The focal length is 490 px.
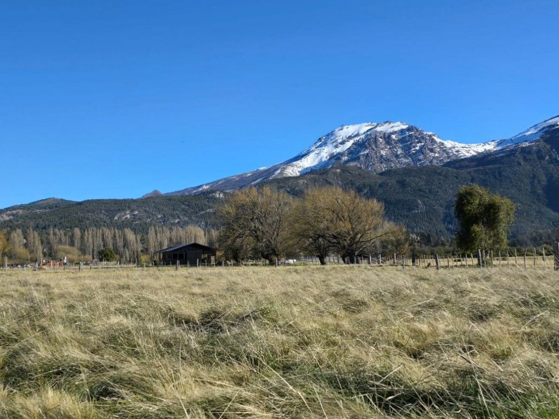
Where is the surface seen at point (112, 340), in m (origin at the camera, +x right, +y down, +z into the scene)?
(-2.12, 1.67, 6.31)

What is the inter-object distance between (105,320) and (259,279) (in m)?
7.22

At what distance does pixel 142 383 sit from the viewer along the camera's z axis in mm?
4492

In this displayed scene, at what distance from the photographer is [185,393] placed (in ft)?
13.4

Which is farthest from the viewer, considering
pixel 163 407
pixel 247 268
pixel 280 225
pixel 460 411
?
pixel 280 225

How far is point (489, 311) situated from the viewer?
654 cm

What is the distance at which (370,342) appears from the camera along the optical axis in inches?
205

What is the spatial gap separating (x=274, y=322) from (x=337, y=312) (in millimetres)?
1042

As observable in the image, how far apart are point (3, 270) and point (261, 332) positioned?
171ft

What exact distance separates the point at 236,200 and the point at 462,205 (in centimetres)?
2661

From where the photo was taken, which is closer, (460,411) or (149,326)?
(460,411)

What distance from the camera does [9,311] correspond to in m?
8.76

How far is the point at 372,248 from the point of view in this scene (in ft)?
210

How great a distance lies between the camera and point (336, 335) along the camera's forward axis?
223 inches

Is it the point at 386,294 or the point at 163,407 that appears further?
the point at 386,294

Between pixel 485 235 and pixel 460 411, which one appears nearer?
pixel 460 411

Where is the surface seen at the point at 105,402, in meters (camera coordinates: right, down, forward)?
(-1.49, 1.66, 4.27)

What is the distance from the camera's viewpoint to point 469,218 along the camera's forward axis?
4997cm

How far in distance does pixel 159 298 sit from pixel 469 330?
5813 mm

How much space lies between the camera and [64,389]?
4.63 m

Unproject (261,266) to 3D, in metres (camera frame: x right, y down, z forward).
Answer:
(-1.66, 5.41, 46.52)

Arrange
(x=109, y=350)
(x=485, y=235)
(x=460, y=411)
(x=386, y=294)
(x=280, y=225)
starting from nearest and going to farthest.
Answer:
(x=460, y=411) < (x=109, y=350) < (x=386, y=294) < (x=485, y=235) < (x=280, y=225)

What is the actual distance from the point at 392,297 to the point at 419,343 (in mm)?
3255
